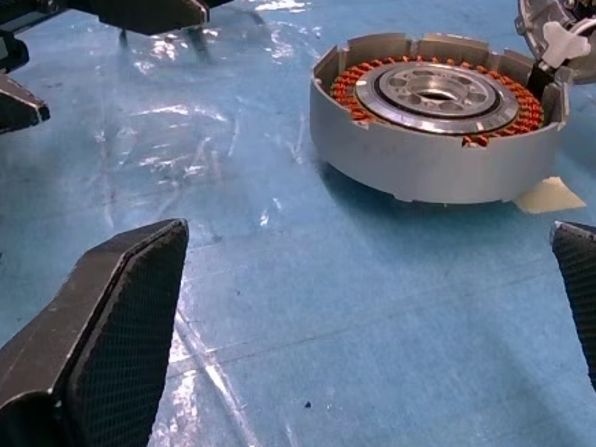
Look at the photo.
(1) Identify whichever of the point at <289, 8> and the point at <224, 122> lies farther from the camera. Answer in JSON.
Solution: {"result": "point at <289, 8>"}
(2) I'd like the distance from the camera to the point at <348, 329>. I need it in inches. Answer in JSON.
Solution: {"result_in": 6.0}
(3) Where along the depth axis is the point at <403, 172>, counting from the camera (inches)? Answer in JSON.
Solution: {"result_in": 6.8}
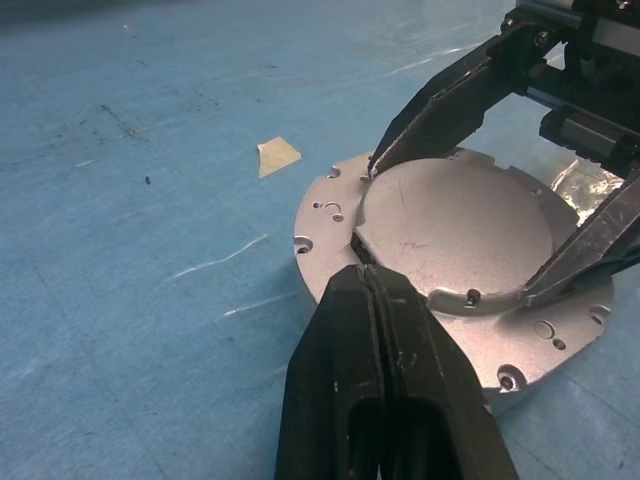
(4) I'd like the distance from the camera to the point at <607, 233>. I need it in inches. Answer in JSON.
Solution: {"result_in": 3.6}
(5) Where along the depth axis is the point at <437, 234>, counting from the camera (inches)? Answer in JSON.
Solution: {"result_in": 4.4}
